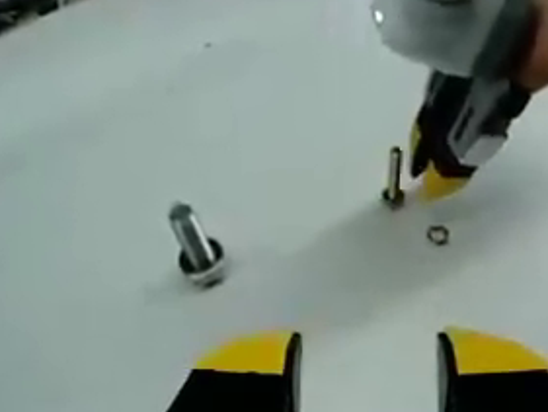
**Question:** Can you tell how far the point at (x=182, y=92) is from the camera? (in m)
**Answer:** 0.511 m from the camera.

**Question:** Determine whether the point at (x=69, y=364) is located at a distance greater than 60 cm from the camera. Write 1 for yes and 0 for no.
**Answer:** 0

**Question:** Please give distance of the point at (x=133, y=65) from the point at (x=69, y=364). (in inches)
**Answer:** That's roughly 18.0 in.

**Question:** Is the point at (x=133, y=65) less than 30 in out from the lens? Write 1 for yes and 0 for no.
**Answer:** 1

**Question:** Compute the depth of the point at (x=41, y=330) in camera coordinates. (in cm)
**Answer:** 30.2 cm or so.

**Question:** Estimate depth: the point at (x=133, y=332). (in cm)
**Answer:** About 29.4 cm.

